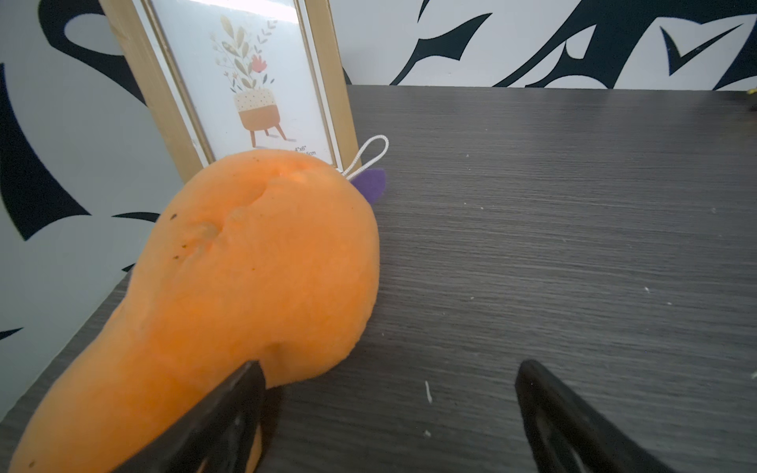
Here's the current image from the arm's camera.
- does the gripper need to shift left to line up with the orange plush whale at (256, 276)
Yes or no?
- yes
- How much reach is still needed along the approach axis to get level with the orange plush whale at (256, 276)? Roughly is fine. Reply in plain English.
- Along the tool axis, the orange plush whale at (256, 276) sits beyond the tool tip by 2 centimeters.
- how about the orange plush whale at (256, 276), up or down from the tool axis in the gripper cam? Reply in plain English.
- To point straight at the orange plush whale at (256, 276), the robot's hand shifts in its camera picture up.
